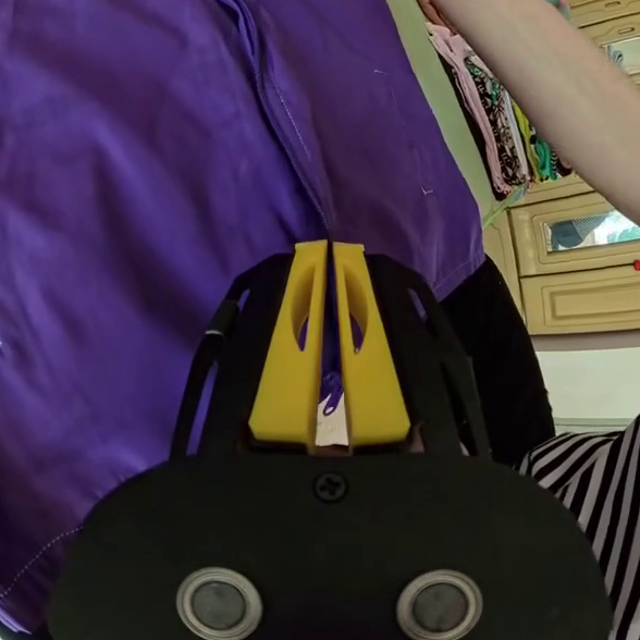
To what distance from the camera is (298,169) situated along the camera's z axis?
263 mm

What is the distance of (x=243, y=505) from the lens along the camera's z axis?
0.052 m

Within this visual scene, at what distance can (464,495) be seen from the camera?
0.168 feet

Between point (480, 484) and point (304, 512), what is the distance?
0.034 meters

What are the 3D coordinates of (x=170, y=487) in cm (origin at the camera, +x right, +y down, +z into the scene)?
(-2.9, 3.4, 5.3)

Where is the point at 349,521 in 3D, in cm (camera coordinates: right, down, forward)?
(0.5, 3.7, 5.0)

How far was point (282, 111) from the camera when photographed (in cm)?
25.2

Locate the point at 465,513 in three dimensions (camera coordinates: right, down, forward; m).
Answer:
(0.026, 0.038, 0.049)

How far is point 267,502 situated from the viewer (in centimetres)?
5.3

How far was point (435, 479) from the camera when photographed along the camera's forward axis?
5.4 centimetres

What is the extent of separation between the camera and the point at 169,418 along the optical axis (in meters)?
0.189

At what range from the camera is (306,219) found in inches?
10.83

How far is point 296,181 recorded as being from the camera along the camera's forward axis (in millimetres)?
263
